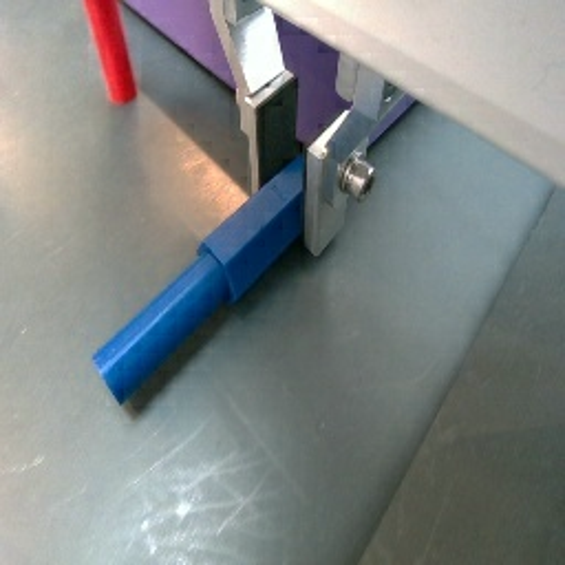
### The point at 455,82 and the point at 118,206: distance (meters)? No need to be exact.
0.14 meters or so.

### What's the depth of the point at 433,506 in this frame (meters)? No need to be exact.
Around 0.09 meters.

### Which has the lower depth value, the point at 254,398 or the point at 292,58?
Closer: the point at 254,398

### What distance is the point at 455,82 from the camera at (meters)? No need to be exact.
0.06 meters, roughly.

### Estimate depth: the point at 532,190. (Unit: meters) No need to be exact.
Depth: 0.17 meters.

